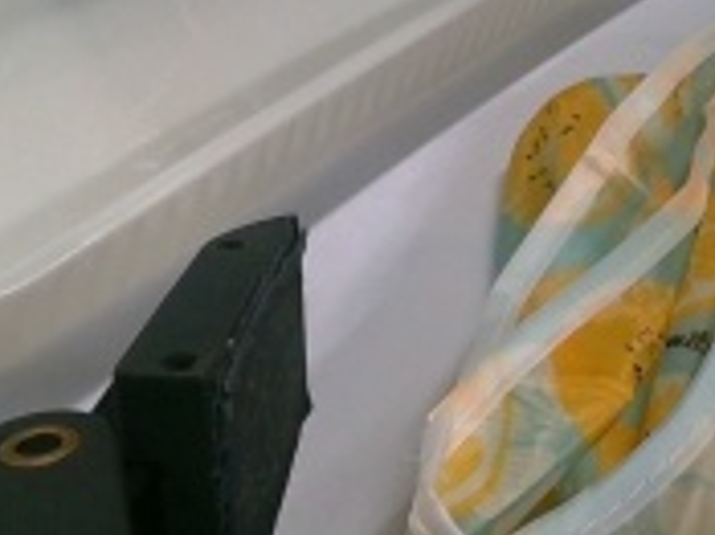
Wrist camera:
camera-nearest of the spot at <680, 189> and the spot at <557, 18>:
the spot at <680, 189>
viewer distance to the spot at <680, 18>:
0.299 m
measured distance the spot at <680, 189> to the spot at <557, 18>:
0.100 m
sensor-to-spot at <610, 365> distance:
0.154 m
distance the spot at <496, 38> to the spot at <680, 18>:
0.093 m
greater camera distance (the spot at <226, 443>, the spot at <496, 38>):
the spot at <496, 38>
